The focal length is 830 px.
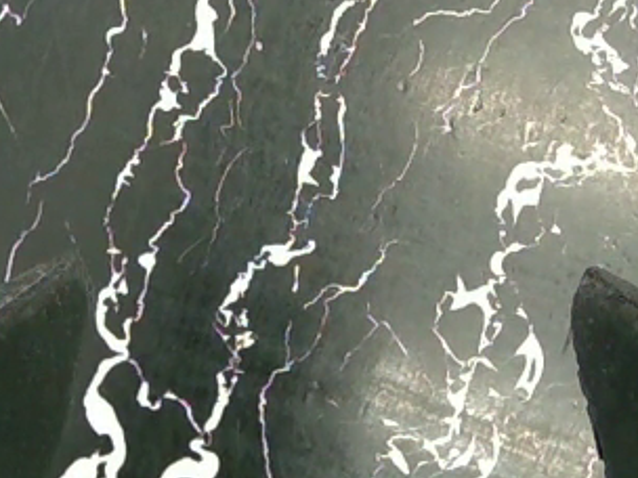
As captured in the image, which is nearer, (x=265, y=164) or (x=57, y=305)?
(x=57, y=305)

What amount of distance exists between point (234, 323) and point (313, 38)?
0.413 feet

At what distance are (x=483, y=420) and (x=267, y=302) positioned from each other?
10.6 cm

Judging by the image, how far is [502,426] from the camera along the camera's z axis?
1.175 feet

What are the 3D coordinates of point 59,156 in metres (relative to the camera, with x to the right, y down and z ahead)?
(-0.110, -0.036, 0.351)

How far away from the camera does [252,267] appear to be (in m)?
0.354

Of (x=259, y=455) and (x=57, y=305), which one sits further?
(x=259, y=455)

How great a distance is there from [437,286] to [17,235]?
0.592 feet

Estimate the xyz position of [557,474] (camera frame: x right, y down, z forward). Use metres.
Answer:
(0.103, 0.101, 0.360)

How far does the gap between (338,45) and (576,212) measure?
12.4 centimetres

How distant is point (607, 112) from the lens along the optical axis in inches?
13.56

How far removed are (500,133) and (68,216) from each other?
188 millimetres

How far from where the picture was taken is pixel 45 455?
134mm

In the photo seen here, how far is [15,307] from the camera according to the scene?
0.395ft

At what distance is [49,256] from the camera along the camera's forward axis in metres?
0.355

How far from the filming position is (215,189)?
1.151 ft

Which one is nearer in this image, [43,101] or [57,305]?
[57,305]

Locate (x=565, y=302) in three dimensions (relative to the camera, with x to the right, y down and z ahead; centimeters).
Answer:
(10.6, 2.7, 35.3)

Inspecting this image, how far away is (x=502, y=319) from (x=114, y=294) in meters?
0.166

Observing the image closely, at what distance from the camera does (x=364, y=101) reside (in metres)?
0.346

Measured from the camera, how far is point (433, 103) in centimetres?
34.6
